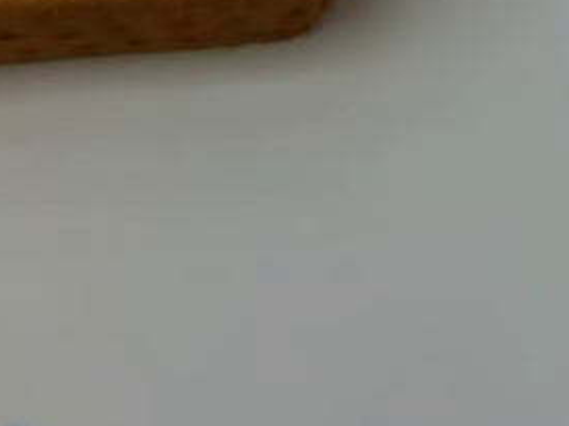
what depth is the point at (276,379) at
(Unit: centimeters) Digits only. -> 43.8
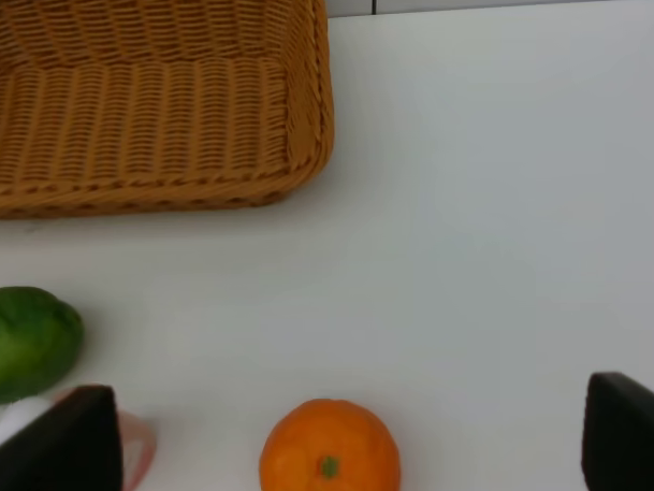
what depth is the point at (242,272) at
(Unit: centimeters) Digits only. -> 42.8
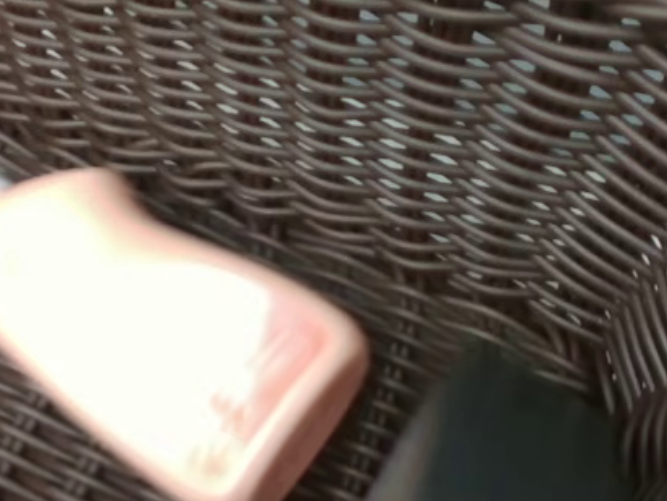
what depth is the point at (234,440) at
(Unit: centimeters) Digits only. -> 19.6
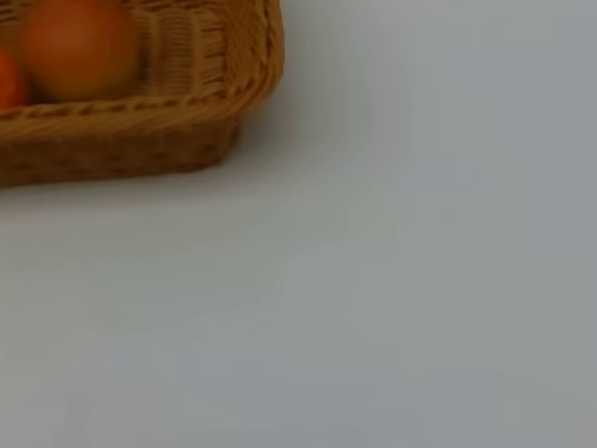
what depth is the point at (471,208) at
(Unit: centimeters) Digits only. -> 51.3
